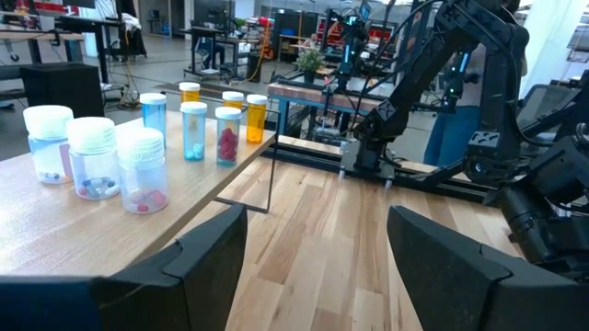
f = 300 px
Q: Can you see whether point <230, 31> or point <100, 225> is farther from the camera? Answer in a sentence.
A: My answer is point <230, 31>.
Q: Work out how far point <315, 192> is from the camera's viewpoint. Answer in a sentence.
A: That's 0.607 m.
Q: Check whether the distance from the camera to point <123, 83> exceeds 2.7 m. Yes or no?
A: yes
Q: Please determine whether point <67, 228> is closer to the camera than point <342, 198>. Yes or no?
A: yes
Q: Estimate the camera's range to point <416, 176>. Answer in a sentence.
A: I'd estimate 0.684 m.
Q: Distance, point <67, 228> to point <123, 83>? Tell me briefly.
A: Around 4.618 m, point to point.
